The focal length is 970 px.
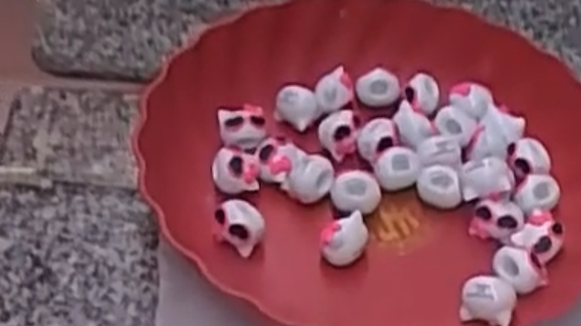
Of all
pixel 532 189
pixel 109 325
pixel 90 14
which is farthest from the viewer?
pixel 90 14

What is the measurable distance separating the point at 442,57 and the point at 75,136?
0.727 feet

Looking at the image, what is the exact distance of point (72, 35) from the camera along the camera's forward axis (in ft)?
2.02

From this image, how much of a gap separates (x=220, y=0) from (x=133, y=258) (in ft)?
0.79

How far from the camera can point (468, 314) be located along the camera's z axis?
1.524 feet

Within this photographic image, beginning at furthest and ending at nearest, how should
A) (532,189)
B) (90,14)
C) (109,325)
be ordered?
(90,14)
(532,189)
(109,325)

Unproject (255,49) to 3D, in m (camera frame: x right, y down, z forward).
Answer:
(-0.020, -0.064, 0.550)

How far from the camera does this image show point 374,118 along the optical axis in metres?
0.55

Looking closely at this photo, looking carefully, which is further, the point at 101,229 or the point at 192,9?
the point at 192,9

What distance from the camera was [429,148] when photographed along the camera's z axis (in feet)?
1.74

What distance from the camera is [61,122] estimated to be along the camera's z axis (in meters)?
0.56

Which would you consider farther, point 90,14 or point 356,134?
point 90,14

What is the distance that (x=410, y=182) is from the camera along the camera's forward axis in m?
0.52

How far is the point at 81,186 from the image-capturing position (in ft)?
1.71

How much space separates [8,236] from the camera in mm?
496

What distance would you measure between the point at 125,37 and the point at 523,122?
25.1cm

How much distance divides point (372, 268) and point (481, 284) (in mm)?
62

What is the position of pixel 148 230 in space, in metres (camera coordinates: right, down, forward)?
(-0.072, 0.035, 0.502)

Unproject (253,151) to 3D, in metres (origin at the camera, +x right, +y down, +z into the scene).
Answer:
(-0.020, -0.006, 0.526)

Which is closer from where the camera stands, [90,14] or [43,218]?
[43,218]

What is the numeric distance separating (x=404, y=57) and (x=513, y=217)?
0.14 metres

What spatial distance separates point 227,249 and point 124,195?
0.07m

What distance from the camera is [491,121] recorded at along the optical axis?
21.32 inches
